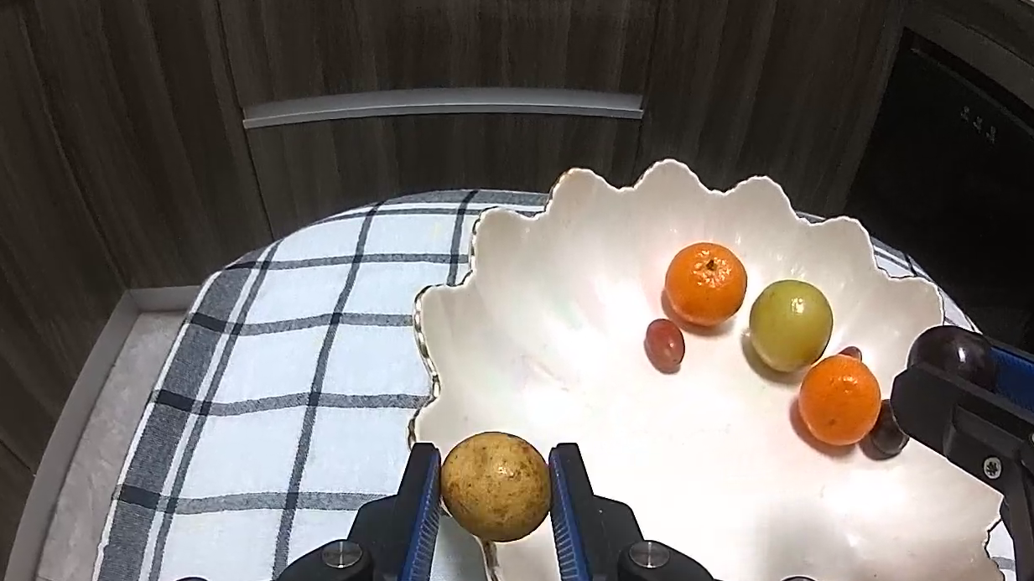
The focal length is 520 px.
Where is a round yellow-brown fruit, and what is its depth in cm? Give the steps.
Location: (492, 477)
Edges: (495, 432), (495, 541)
Span in pixels = 541 − 432 = 109 px
Physical span ≈ 2.5 cm
Distance = focal length × physical span / span in pixels = 520 × 2.5 / 109 = 11.9 cm
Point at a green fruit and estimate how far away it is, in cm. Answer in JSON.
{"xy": [791, 314], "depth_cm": 22.8}
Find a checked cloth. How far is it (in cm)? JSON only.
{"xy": [292, 383], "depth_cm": 24.9}
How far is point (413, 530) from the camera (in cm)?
8.5
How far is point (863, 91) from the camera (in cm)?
61.3
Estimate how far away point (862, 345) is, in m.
0.245
